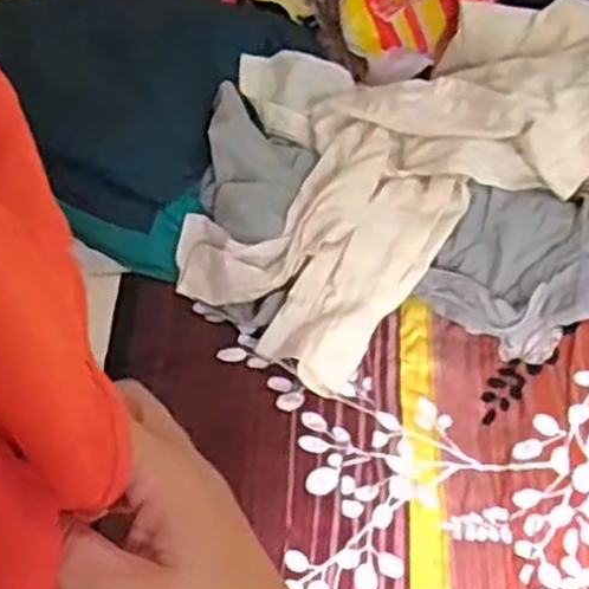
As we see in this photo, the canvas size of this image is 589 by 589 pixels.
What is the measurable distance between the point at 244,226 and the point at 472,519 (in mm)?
380

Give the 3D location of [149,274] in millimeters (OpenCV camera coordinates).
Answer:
(-158, -21, 978)

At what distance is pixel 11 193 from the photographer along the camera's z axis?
0.260 meters

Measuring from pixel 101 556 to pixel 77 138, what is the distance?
709mm

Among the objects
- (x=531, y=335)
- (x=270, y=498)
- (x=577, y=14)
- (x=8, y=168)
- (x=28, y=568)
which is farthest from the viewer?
(x=577, y=14)

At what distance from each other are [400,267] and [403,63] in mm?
347

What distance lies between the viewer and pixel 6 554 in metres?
0.285

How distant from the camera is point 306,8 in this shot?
1.234 metres

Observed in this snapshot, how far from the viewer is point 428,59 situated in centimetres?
118.8

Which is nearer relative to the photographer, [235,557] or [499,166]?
[235,557]

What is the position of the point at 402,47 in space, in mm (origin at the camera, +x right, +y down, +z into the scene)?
(139, -319, 1181)

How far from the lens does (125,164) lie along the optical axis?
0.963 metres

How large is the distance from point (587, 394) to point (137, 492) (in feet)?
2.133

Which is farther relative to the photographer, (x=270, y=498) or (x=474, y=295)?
(x=474, y=295)

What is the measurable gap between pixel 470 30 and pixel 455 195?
0.275 meters

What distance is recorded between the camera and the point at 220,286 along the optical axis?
0.979 meters

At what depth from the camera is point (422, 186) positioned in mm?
999

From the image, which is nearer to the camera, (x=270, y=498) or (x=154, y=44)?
(x=270, y=498)

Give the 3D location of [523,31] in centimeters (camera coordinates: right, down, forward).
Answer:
(27.3, -31.5, 110.3)

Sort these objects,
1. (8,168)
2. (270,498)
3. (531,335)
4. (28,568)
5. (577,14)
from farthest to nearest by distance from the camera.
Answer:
1. (577,14)
2. (531,335)
3. (270,498)
4. (28,568)
5. (8,168)

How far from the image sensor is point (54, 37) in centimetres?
107.7

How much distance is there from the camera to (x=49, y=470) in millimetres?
276

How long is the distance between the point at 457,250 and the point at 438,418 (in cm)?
18.5
